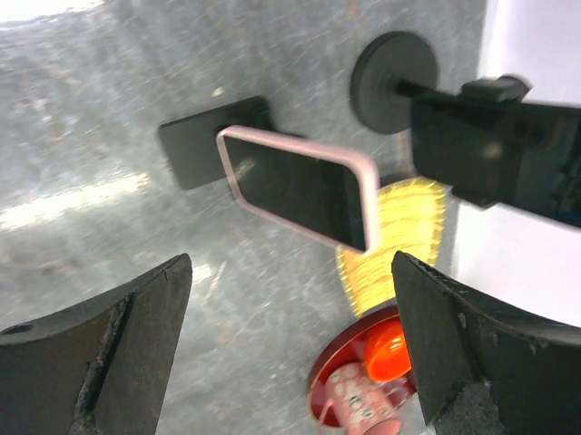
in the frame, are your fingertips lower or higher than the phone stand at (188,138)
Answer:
The fingertips are lower in the frame.
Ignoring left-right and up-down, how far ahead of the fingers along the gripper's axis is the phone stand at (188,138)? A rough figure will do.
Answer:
Still 201 mm.
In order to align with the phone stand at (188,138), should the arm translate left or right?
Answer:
It's left for the phone stand at (188,138).
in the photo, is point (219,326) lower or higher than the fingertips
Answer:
In the photo, point (219,326) appears lower than the fingertips.
